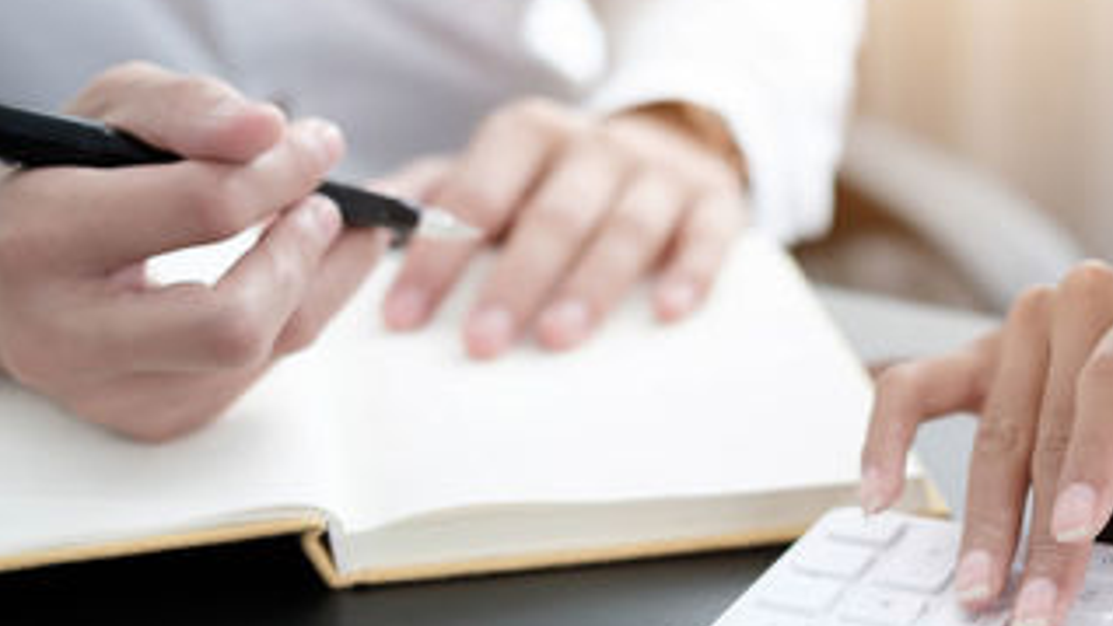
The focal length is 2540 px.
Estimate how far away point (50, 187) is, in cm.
64.0
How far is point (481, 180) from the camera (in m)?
0.860
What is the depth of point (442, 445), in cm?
68.8
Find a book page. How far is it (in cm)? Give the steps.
Location: (600, 403)
Edges: (341, 424), (866, 382)
Size in pixels = sqrt((866 - 341)^2 + (424 - 382)^2) = 527 px
Physical size: about 14.9 cm
Depth = focal length * physical size / size in pixels = 2540 * 14.9 / 527 = 71.8 cm
